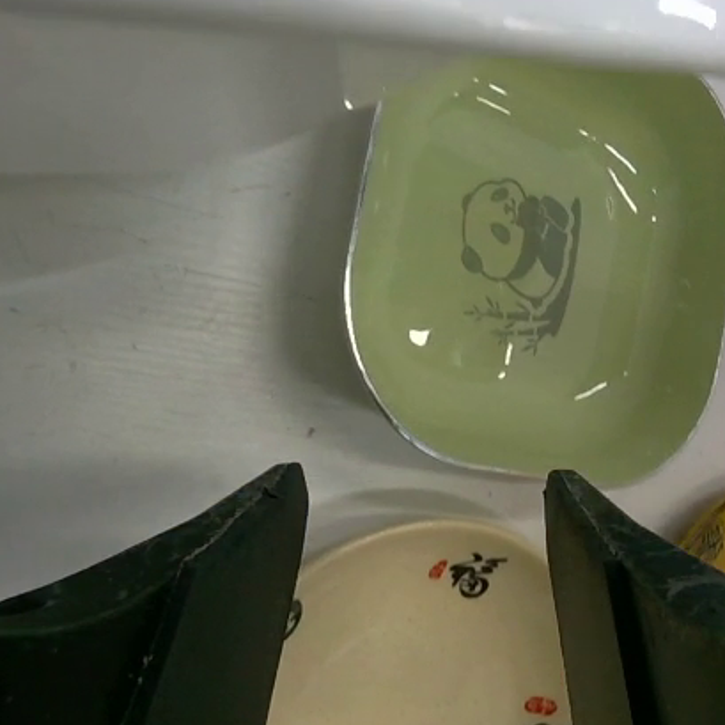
How much reach is still needed along the approach axis to get level with the green plate at (541, 257) (inches)? -> Approximately 4.5 inches.
The green plate at (541, 257) — left of the gripper or not? -> no
In 3D, how far are the fingertips from the cream plate at (426, 681) (inches)? -> Looks like 4.4 inches.
